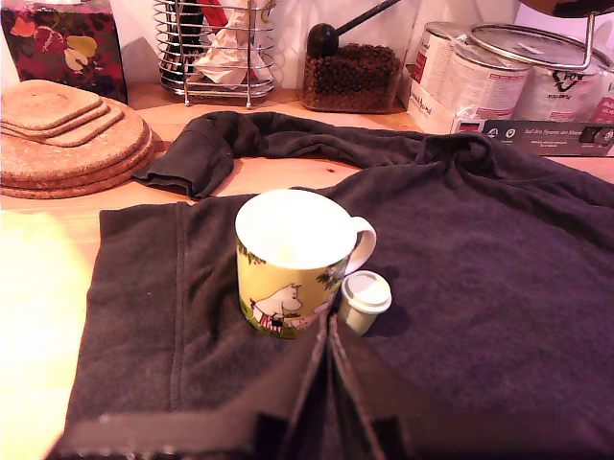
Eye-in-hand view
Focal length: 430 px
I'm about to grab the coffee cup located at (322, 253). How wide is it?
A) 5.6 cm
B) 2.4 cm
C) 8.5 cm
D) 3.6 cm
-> C) 8.5 cm
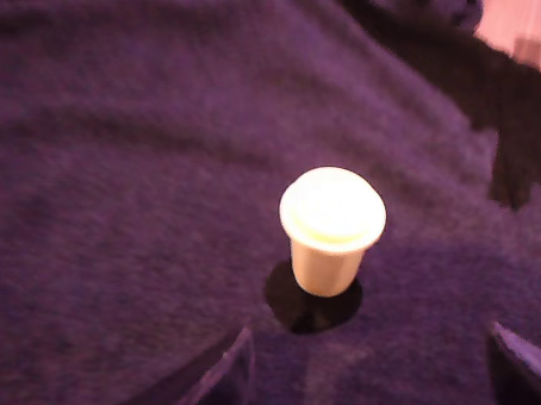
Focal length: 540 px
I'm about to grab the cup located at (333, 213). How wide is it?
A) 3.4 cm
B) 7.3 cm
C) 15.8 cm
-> A) 3.4 cm
